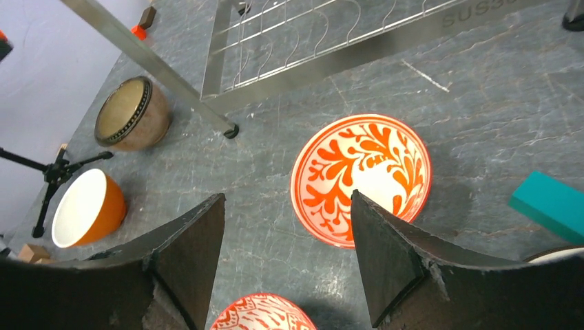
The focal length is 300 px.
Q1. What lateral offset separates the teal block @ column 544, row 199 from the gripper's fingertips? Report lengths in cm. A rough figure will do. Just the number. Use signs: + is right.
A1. +17

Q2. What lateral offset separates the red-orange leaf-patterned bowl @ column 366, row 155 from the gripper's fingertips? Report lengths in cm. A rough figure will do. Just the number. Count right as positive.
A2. +7

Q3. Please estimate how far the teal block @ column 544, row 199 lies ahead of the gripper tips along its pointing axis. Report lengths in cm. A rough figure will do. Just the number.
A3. 3

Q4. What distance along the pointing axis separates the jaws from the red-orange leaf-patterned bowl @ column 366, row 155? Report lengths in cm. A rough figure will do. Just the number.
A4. 10

